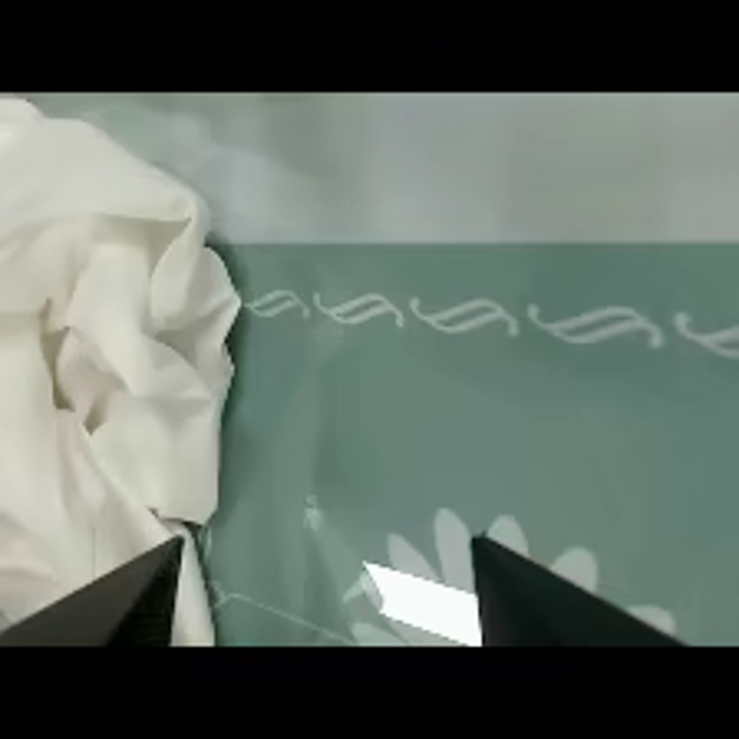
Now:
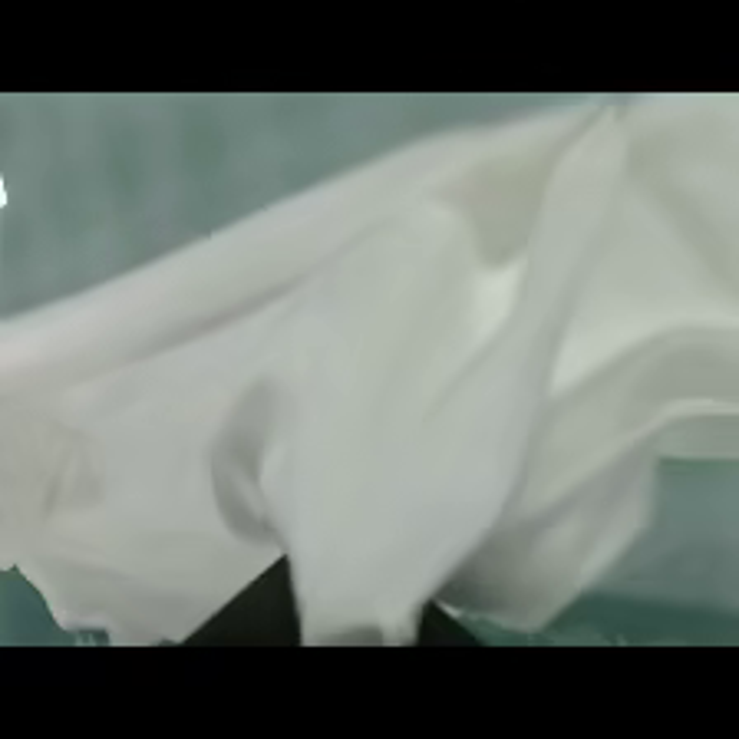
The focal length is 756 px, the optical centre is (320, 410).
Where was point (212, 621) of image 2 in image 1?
on the gripper
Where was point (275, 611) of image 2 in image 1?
on the gripper
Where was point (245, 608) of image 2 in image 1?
on the gripper
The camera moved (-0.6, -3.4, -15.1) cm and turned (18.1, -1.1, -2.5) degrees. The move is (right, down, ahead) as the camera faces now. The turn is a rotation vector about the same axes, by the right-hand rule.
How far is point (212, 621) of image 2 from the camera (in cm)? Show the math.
In image 1: it moves with the camera, so can't triangulate
Depth by eye ~ 14.1 cm
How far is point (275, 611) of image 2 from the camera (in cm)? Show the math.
In image 1: it moves with the camera, so can't triangulate
Depth by eye ~ 14.5 cm
